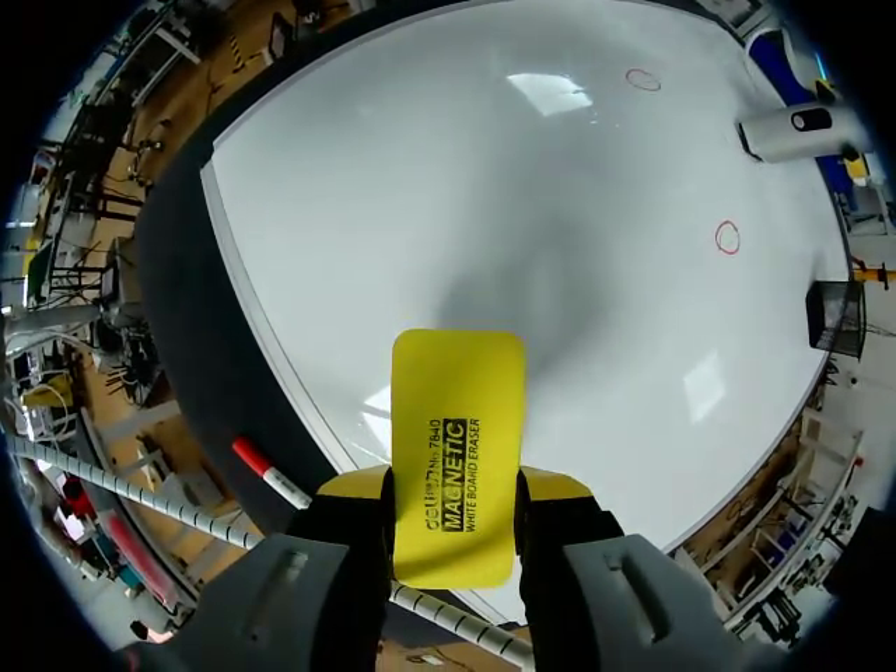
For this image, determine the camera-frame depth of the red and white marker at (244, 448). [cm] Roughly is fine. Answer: 19
